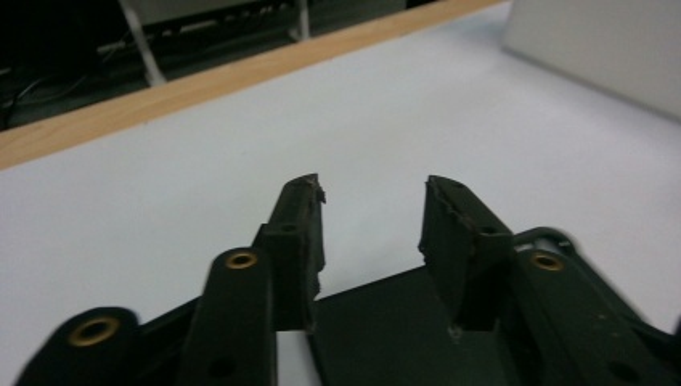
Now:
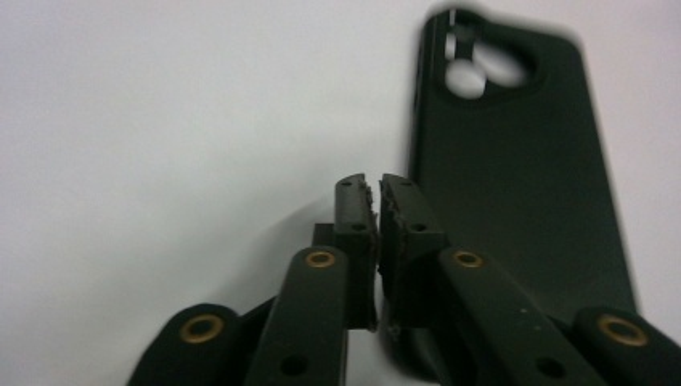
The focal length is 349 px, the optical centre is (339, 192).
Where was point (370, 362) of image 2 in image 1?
out of view
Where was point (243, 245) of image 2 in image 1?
out of view
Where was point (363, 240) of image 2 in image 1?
on the gripper
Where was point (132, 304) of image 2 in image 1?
out of view
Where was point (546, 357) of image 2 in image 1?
on the gripper
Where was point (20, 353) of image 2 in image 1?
out of view
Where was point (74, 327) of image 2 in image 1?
out of view
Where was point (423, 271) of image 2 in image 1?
on the gripper
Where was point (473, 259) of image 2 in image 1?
on the gripper
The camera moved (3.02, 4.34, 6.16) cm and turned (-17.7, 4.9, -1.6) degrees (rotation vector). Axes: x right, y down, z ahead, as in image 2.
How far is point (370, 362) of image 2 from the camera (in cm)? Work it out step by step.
Match in image 1: out of view, so can't triangulate
Depth by eye ≈ 9.7 cm
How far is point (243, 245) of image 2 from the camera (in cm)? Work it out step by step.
Match in image 1: out of view, so can't triangulate
Depth by eye ≈ 11.9 cm
